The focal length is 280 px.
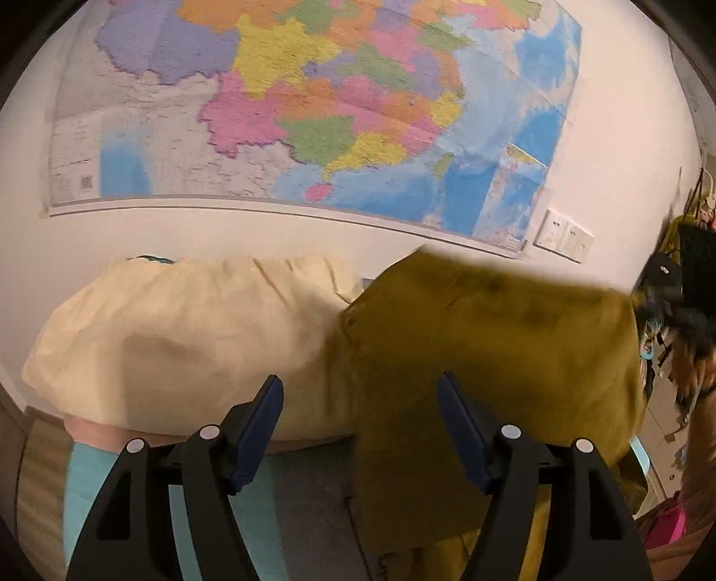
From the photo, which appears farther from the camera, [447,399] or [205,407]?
[205,407]

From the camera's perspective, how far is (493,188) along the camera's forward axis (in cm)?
41.5

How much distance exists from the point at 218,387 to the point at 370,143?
0.363 m

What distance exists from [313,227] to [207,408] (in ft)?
0.996

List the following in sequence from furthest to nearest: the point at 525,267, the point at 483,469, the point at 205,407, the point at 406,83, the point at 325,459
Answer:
the point at 525,267, the point at 406,83, the point at 325,459, the point at 205,407, the point at 483,469

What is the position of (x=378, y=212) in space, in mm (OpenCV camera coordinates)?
(32, -150, 414)

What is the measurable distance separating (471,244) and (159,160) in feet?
1.818

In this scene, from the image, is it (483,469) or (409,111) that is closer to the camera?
(483,469)

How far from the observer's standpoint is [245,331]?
9.91 inches

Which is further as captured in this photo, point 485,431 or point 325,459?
point 325,459

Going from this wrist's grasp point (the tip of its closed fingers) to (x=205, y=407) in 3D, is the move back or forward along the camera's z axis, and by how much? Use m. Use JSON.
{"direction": "forward", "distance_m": 0.066}

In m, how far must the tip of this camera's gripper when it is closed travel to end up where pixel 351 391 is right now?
0.138

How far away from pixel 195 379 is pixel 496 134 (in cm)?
54.0

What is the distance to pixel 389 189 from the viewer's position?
392 mm

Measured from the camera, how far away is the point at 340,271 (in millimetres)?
416

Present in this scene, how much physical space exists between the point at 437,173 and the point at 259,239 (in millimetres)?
300

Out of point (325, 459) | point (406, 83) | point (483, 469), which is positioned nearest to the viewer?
point (483, 469)

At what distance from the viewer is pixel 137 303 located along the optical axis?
235mm

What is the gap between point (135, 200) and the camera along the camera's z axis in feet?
1.011

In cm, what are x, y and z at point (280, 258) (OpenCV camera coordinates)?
(-12.5, -7.9, 42.4)

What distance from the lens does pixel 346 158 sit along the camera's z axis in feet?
1.163

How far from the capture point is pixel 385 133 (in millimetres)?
339

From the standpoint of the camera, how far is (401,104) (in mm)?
315

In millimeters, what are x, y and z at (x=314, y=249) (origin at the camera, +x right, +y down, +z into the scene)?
(-70, -93, 428)

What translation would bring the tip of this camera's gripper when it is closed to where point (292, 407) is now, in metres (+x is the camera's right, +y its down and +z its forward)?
(-0.059, 0.055, 0.100)

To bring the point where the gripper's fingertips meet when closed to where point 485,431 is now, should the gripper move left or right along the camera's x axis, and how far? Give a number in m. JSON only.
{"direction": "right", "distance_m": 0.039}

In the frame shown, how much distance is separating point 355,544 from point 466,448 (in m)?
0.199
